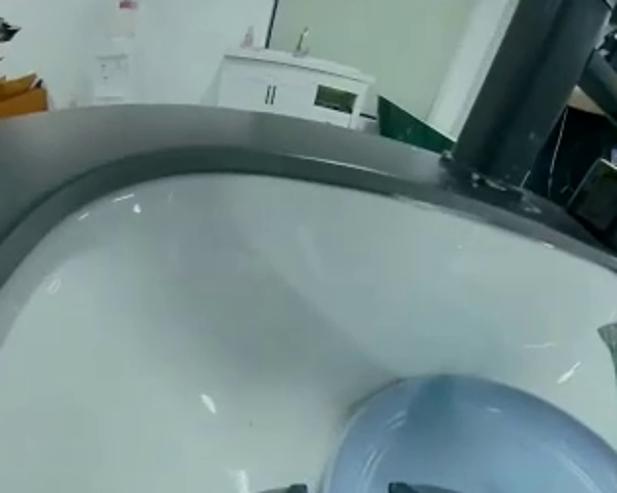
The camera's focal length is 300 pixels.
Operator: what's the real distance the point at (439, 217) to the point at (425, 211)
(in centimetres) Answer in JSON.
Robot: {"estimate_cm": 1.0}
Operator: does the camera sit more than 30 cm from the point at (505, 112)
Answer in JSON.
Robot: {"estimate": false}
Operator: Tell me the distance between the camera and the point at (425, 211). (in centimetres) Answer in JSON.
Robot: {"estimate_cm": 16.0}
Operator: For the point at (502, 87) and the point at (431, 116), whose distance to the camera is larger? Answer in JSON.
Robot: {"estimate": "point at (431, 116)"}
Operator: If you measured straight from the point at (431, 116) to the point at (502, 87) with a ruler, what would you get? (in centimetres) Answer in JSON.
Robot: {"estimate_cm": 298.4}
